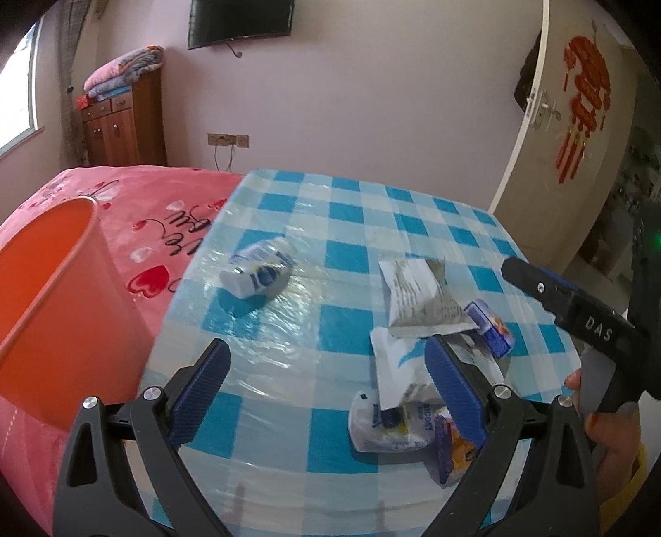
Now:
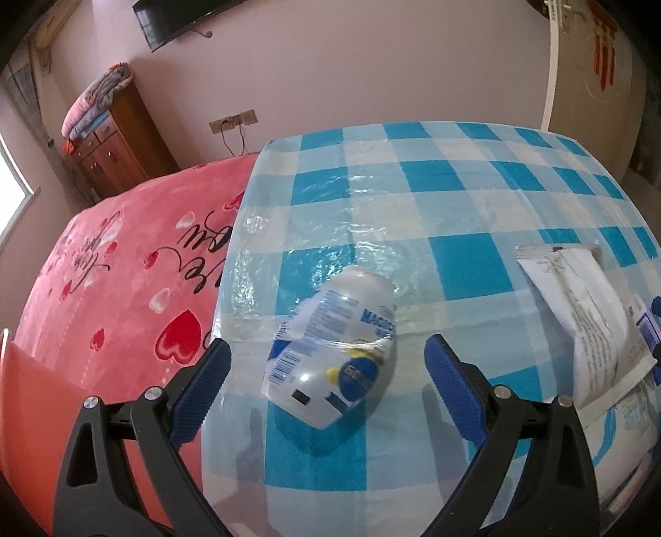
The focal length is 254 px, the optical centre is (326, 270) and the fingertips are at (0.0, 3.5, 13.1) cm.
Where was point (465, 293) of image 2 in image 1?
[337, 267]
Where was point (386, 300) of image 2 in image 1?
[291, 254]
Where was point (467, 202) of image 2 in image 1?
[361, 230]
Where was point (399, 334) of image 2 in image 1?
[294, 274]
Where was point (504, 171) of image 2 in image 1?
[400, 219]
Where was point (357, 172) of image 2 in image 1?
[302, 201]
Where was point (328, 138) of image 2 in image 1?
[294, 177]
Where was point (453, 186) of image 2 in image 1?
[356, 220]
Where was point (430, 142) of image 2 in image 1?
[357, 194]
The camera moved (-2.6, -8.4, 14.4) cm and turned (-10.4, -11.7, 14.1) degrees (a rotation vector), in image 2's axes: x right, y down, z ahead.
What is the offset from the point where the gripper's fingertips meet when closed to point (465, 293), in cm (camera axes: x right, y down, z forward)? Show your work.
In image 1: (337, 267)
Lens distortion: large, but it mostly cancels out here
Without the rotation = (337, 267) rotated by (10.4, 11.7, -14.1) degrees = (384, 210)
Disparity in y = 210 - 293 = -83 px
Pixels from centre = 210 - 270 = -60 px
Depth = (focal length * move down - pixels from centre * move ahead) / disparity = (254 * (-8.4) - (-60) * 14.4) / (-83) = (-2133.6 - (-864)) / (-83) = -1269.6 / (-83) = 15.3 cm
Right of the camera ~ 9.4 cm
Down from the camera ~ 1.6 cm
Offset = (right, down, depth) - fingertips = (9.4, 1.6, 15.3) - (0.0, 3.5, 13.1) = (9.4, -1.9, 2.2) cm
Would closing now pinch that exact spot? no
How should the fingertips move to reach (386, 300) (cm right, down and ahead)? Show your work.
In image 1: (291, 254)
Lens distortion: small
Without the rotation = (291, 254) rotated by (10.4, 11.7, -14.1) degrees = (334, 210)
Disparity in y = 210 - 300 = -90 px
Pixels from centre = 210 - 270 = -60 px
Depth = (focal length * move down - pixels from centre * move ahead) / disparity = (254 * (-8.4) - (-60) * 14.4) / (-90) = (-2133.6 - (-864)) / (-90) = -1269.6 / (-90) = 14.1 cm
Right of the camera = (x - centre x) * depth / focal length = (386 - 326) * 14.1 / 254 = 3.3 cm
Down from the camera = (y - centre y) * depth / focal length = (300 - 270) * 14.1 / 254 = 1.7 cm
Offset = (right, down, depth) - fingertips = (3.3, 1.7, 14.1) - (0.0, 3.5, 13.1) = (3.3, -1.8, 1.0) cm
Would closing now pinch that exact spot? maybe
